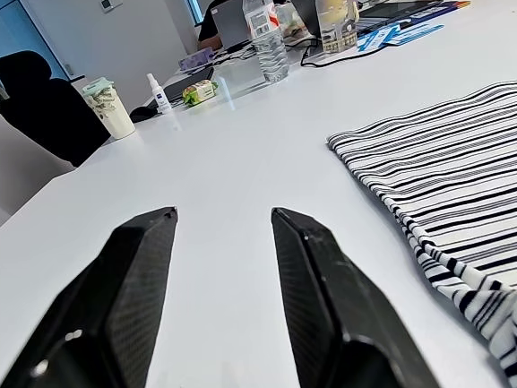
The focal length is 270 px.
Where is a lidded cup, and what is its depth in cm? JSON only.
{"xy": [109, 107], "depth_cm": 76.2}
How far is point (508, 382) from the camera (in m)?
0.12
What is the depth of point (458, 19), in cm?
53.7
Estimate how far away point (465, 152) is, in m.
0.23
